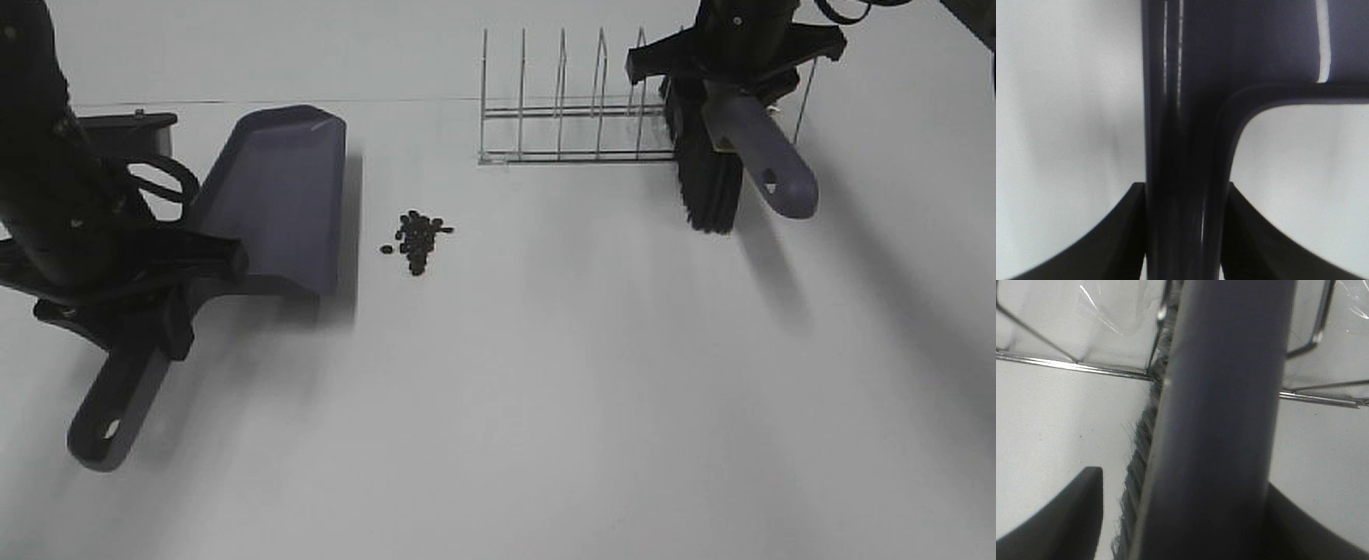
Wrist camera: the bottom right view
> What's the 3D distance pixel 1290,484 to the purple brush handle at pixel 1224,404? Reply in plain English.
From pixel 1290,484 to the purple brush handle at pixel 1224,404 it is 13.0 cm.
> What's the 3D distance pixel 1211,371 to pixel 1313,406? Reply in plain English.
From pixel 1211,371 to pixel 1313,406 it is 12.7 cm.
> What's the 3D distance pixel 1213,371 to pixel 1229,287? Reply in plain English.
From pixel 1213,371 to pixel 1229,287 it is 2.1 cm.
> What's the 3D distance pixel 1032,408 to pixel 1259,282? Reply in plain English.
From pixel 1032,408 to pixel 1259,282 it is 13.8 cm.
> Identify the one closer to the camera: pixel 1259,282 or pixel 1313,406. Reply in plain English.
In the depth comparison of pixel 1259,282 and pixel 1313,406, the closer one is pixel 1259,282.
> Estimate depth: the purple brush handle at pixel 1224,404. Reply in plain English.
The camera is separated from the purple brush handle at pixel 1224,404 by 8.2 cm.
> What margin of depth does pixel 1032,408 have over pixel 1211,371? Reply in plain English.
The offset in depth of pixel 1032,408 relative to pixel 1211,371 is 9.8 cm.
